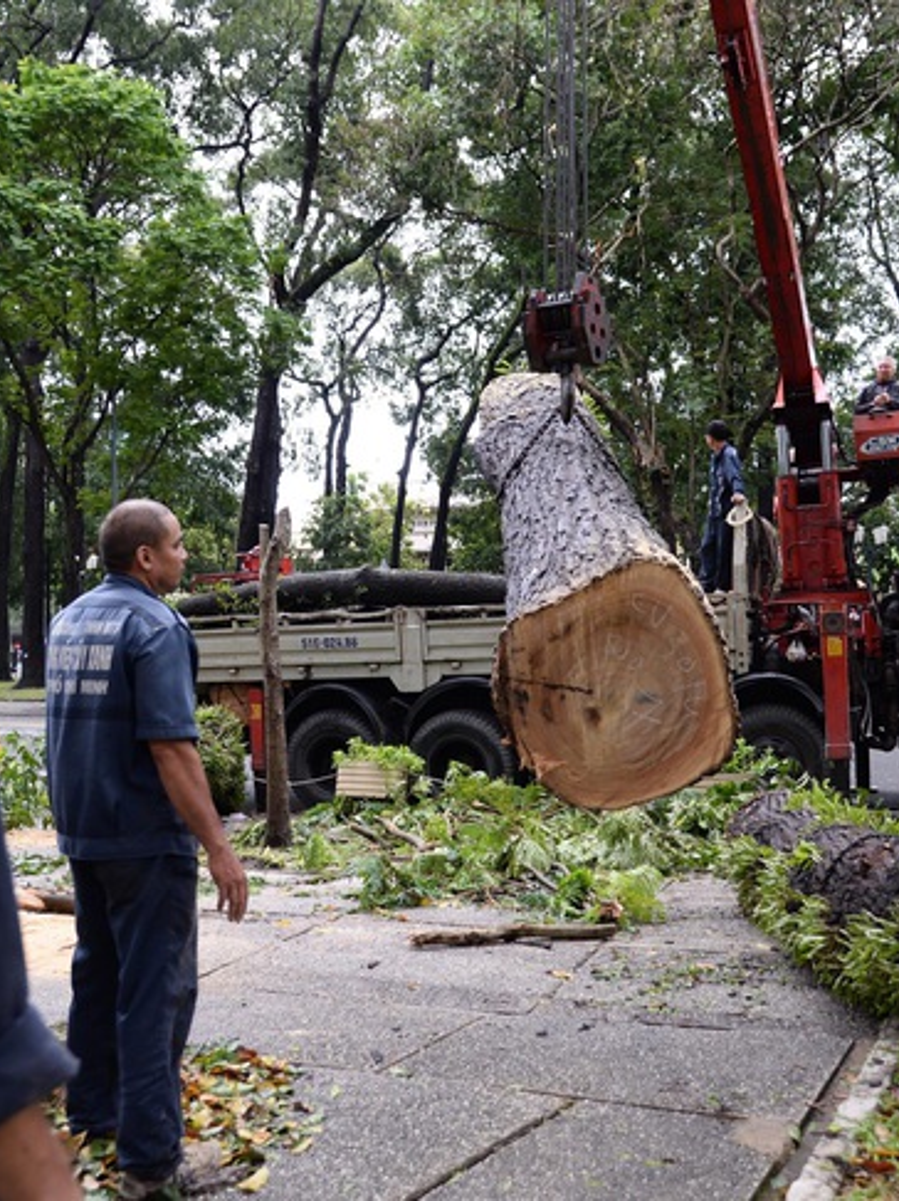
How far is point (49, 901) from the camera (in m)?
7.250
